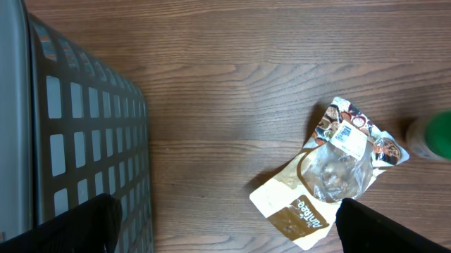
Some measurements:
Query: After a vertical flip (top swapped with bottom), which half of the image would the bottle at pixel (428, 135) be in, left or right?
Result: Right
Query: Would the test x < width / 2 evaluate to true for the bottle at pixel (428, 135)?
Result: No
